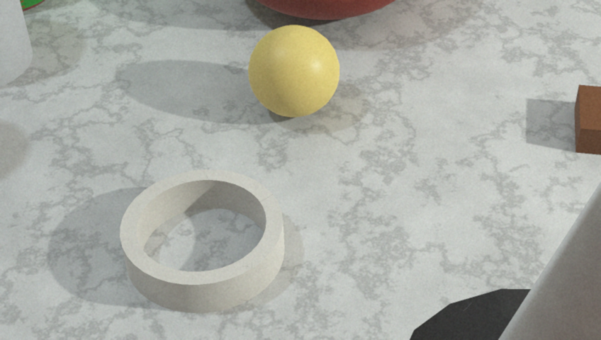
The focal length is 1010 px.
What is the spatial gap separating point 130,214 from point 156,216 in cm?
2.4

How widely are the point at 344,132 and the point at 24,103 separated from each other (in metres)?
0.231

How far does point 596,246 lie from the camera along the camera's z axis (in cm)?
28.4

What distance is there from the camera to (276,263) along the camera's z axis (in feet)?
1.920

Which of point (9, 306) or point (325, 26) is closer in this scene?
point (9, 306)

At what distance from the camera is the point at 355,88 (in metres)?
0.722

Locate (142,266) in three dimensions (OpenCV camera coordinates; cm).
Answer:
(-8.9, 5.4, 56.6)

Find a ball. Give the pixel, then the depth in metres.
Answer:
(293, 71), 0.656 metres

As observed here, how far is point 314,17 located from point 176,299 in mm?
280

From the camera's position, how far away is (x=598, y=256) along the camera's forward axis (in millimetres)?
281

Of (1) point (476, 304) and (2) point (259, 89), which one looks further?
(2) point (259, 89)

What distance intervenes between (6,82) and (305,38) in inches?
9.13

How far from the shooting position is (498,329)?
0.366 metres

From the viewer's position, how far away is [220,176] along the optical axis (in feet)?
2.034

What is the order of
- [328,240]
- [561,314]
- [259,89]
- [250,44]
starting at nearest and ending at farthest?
[561,314] → [328,240] → [259,89] → [250,44]

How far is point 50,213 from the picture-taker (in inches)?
24.99

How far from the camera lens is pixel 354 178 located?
651mm

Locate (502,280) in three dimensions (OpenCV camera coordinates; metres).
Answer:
(0.116, 0.064, 0.582)
